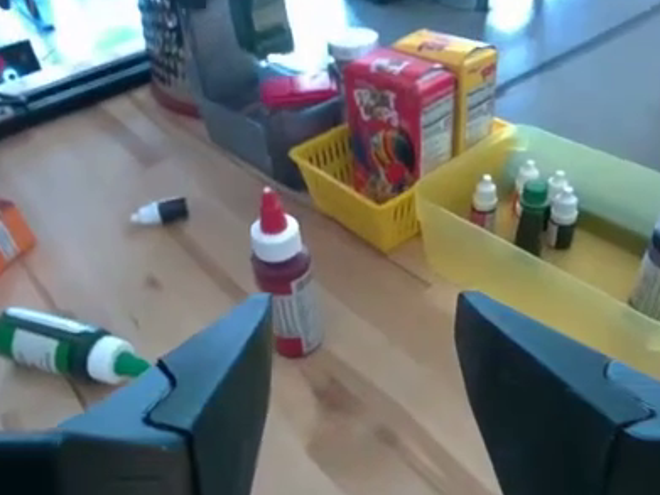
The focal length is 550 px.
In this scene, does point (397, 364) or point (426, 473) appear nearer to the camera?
point (426, 473)

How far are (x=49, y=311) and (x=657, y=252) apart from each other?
0.406 metres

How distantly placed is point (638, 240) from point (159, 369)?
0.393 m

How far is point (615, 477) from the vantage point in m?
0.062

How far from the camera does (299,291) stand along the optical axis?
0.321 metres

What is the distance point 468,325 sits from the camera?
103mm

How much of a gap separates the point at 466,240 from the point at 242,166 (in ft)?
0.884

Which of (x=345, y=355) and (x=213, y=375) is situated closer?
(x=213, y=375)

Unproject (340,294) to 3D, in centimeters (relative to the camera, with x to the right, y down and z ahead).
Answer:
(0.7, 3.3, 39.4)

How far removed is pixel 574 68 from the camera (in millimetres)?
2538

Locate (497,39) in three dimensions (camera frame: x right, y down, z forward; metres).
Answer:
(0.881, -1.095, 2.848)

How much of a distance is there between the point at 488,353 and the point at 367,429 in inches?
9.28

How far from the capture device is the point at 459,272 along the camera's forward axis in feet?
1.238

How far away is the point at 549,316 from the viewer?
0.327 metres

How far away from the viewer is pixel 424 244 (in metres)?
0.425

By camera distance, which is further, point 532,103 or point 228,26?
point 532,103

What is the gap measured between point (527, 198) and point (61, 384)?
329 mm

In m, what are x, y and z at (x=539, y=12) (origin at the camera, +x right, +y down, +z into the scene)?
(1.202, -1.348, 3.094)

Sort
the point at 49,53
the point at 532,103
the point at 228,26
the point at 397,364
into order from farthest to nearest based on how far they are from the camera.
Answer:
the point at 49,53, the point at 532,103, the point at 228,26, the point at 397,364

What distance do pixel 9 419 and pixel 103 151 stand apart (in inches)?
13.22

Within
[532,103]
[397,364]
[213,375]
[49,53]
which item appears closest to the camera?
[213,375]

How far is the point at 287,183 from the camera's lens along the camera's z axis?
1.646 feet

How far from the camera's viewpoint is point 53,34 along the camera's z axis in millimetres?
2679
